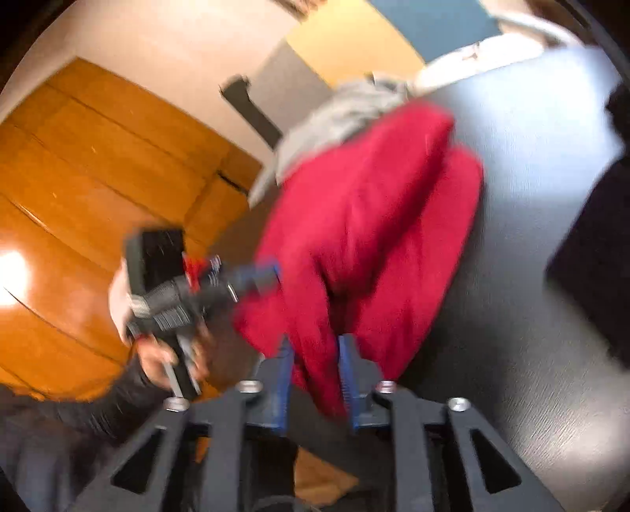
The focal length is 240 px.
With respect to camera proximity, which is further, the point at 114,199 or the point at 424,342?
the point at 114,199

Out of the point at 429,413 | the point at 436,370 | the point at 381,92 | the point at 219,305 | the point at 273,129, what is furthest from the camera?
the point at 273,129

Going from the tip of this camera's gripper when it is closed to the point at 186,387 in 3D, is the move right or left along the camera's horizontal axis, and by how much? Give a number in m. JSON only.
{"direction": "left", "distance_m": 0.143}

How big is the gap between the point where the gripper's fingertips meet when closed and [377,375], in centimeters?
5.2

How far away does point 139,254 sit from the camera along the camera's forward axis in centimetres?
18.3

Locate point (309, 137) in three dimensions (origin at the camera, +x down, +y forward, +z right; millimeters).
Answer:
(-508, 787, -20)

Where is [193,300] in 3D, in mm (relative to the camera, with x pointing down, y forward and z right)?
(20, 173, -96)

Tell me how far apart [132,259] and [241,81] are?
4.286 ft

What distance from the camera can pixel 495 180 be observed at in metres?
0.160

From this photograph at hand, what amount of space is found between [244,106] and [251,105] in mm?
53

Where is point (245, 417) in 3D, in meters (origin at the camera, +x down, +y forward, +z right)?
(0.044, 0.064, -0.022)

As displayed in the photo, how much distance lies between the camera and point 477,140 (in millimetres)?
189

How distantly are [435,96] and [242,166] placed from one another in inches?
58.38

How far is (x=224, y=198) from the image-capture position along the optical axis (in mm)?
1378

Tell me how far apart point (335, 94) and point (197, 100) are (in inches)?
41.73

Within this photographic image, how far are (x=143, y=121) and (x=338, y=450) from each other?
70.77 inches

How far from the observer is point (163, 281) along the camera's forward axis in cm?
21.6

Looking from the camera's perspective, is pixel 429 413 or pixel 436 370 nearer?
pixel 429 413

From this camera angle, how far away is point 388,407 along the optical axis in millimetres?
66

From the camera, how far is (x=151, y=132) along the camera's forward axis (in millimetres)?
1055

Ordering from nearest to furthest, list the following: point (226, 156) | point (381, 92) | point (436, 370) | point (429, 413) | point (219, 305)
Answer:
1. point (429, 413)
2. point (436, 370)
3. point (219, 305)
4. point (381, 92)
5. point (226, 156)

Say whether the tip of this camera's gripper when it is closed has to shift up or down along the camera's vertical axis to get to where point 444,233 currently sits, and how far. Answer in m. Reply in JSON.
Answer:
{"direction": "up", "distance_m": 0.069}

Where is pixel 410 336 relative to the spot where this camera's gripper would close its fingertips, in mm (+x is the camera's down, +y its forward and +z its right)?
(6, 25, 64)

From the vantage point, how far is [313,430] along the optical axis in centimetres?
19.2

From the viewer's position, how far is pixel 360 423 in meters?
0.062

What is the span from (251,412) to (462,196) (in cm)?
20.3

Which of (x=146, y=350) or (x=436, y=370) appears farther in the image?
(x=146, y=350)
